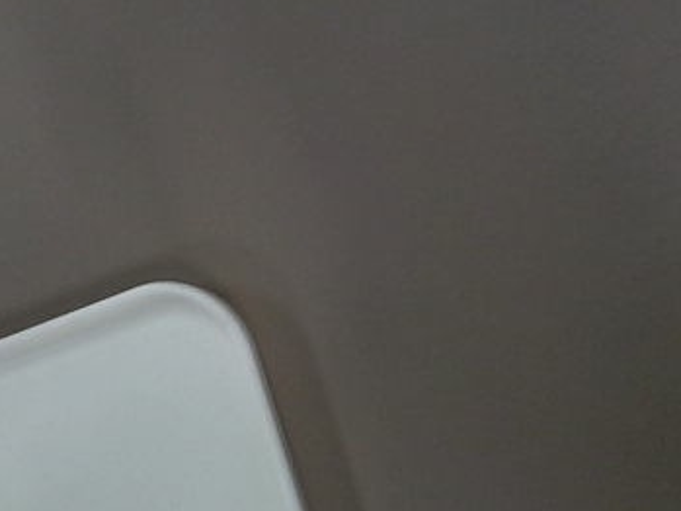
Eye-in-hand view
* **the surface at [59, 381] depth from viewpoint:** 0.35 metres
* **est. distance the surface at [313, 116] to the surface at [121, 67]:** 0.08 metres
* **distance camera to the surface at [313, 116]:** 0.31 metres
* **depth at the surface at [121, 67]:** 0.33 metres
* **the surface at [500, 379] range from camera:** 0.30 metres
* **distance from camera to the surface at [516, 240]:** 0.29 metres
